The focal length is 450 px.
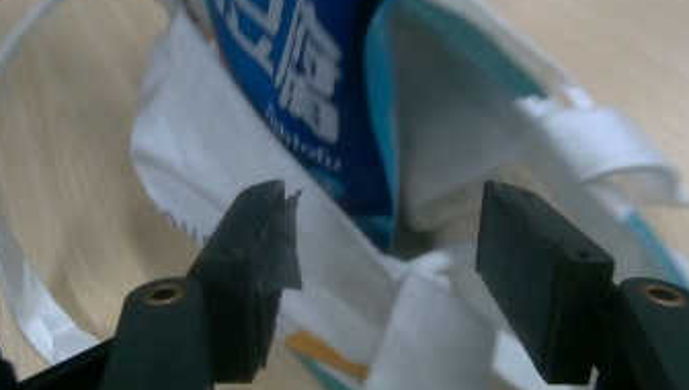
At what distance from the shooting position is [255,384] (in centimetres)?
21.4

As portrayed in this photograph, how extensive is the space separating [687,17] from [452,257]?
13.68 inches

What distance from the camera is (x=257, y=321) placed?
0.249 ft

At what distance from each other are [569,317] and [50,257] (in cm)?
27.1

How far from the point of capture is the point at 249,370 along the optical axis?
0.07m

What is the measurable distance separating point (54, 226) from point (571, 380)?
282 millimetres

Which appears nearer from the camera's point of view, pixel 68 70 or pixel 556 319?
pixel 556 319

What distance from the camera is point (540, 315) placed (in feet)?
0.26

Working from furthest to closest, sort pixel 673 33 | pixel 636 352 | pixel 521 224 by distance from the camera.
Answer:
pixel 673 33 > pixel 521 224 > pixel 636 352

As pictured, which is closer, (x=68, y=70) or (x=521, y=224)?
(x=521, y=224)

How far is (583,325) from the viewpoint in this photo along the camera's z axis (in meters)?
0.07

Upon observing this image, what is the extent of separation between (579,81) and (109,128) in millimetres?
349

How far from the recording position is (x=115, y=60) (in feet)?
1.15

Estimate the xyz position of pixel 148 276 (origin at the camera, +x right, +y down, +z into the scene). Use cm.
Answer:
(-10.8, 4.4, 24.5)

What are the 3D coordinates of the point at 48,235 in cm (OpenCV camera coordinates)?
(-17.4, 2.3, 26.0)

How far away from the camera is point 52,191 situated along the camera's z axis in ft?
0.91

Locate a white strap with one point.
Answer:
(421, 345)

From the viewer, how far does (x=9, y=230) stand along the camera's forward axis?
0.854 ft
